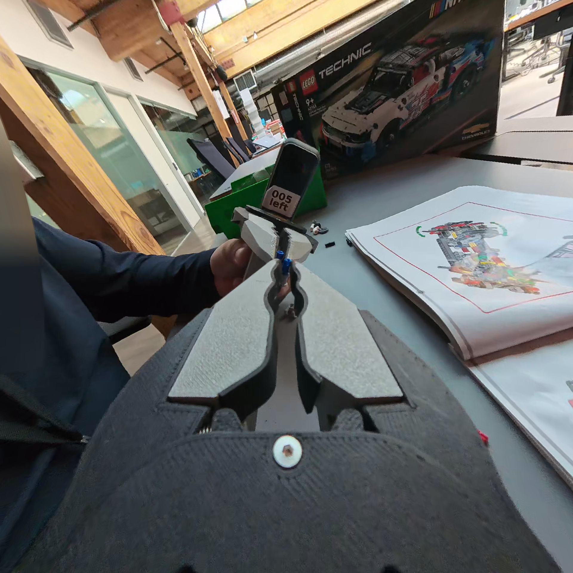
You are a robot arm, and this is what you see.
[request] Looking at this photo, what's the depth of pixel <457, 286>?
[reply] 20 centimeters.
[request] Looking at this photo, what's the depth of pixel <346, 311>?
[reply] 9 centimeters.
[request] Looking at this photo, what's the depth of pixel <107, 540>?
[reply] 4 centimeters.
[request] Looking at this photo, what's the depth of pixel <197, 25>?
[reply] 474 centimeters.
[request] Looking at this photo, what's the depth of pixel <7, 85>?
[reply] 66 centimeters.
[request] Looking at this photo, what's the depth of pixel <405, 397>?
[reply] 6 centimeters.
